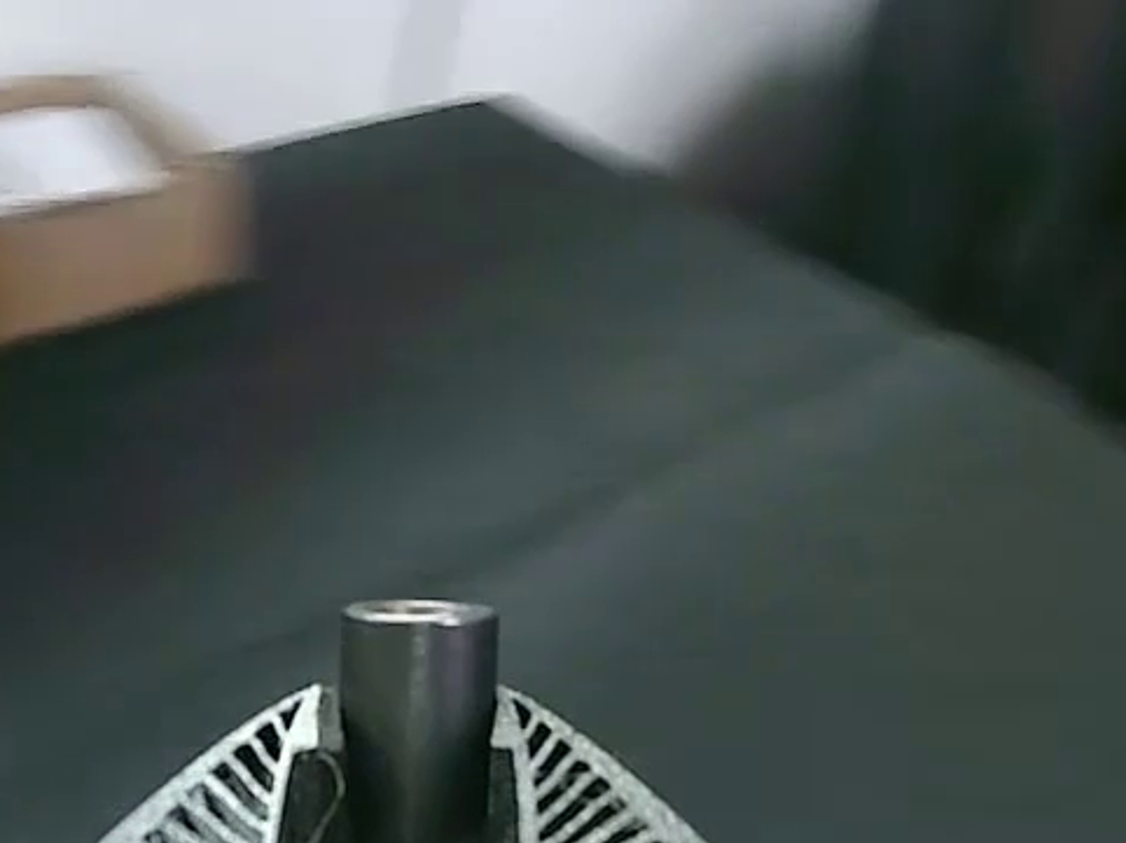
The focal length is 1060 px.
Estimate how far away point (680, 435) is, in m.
0.374
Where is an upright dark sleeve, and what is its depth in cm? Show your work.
Pixel: (419, 797)
Edges: (343, 758), (488, 766)
Size in pixels = sqrt((488 - 343)^2 + (766 - 758)^2) = 145 px
True size: about 1.7 cm
Distance = focal length * true size / size in pixels = 1060 * 1.7 / 145 = 12.4 cm
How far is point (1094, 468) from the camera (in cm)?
37.0
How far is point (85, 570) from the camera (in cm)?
31.8
